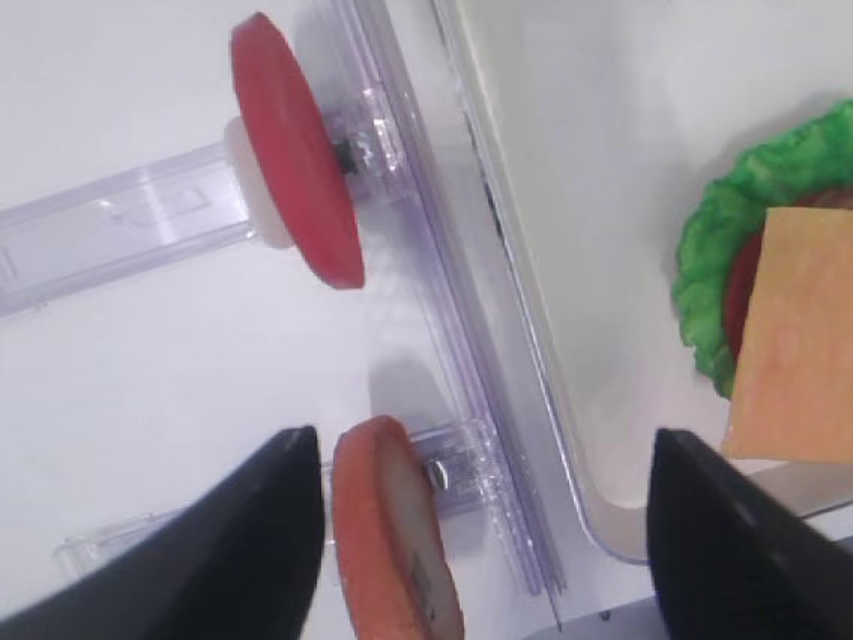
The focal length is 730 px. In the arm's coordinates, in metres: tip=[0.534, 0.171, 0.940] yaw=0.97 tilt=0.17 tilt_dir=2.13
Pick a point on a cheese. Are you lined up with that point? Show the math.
Cheese: pixel (849, 364)
Going straight down, the gripper lands at: (452, 270)
Error right in the image ≈ 0.130 m
Error up in the image ≈ -0.026 m
Image right, in the arm's axes = (cos(yaw), sin(yaw)) = (cos(0.97), sin(0.97)) = (0.565, 0.825)
Image up, in the arm's axes = (-sin(yaw), cos(yaw)) = (-0.825, 0.565)
Move = error right × image right + error up × image up = 0.130 × (0.565, 0.825) + (-0.026) × (-0.825, 0.565) = (0.095, 0.093) m
Target = tip + move = (0.534, 0.171) + (0.095, 0.093) = (0.629, 0.264) m
Distance to move = √(0.095² + 0.093²) = 0.133 m
Lined up (within 0.02 m)? 0.133 ≥ 0.02, so no
